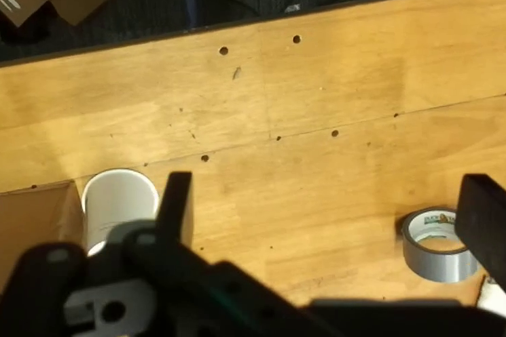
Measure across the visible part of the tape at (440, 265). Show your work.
True size ~ 9.9 cm
Edges: (417, 210), (452, 283)
Size in the image = sqrt((452 - 417)**2 + (283 - 210)**2) = 81 px
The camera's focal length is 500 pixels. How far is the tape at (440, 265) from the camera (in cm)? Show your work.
Distance = focal length * true size / size in the image = 500 * 9.9 / 81 = 61.1 cm
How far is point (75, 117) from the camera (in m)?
0.554
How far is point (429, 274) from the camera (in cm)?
64.3
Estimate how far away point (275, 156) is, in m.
0.608
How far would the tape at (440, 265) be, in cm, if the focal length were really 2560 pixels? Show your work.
Distance = focal length * true size / size in the image = 2560 * 9.9 / 81 = 312.9 cm
